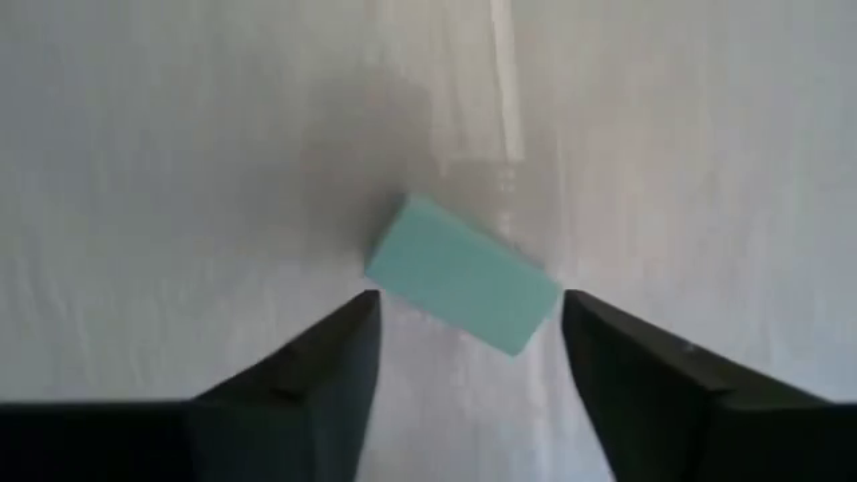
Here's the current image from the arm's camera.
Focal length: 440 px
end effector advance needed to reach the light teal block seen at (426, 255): 3.8 cm
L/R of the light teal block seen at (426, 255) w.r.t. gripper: left
